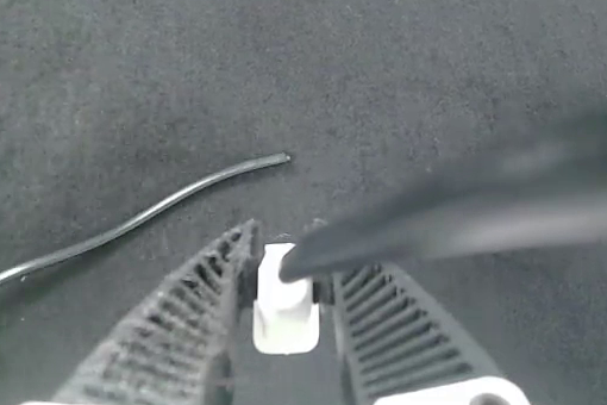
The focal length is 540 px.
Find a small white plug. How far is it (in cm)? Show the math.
Pixel: (285, 309)
Endpoints: (256, 298), (312, 298)
Apparent size = 312 − 256 = 56 px
True size ≈ 1.2 cm
Depth = focal length × true size / apparent size = 540 × 1.2 / 56 = 11.6 cm
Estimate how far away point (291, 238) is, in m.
0.222
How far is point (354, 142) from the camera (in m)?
0.236
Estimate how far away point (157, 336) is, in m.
0.090
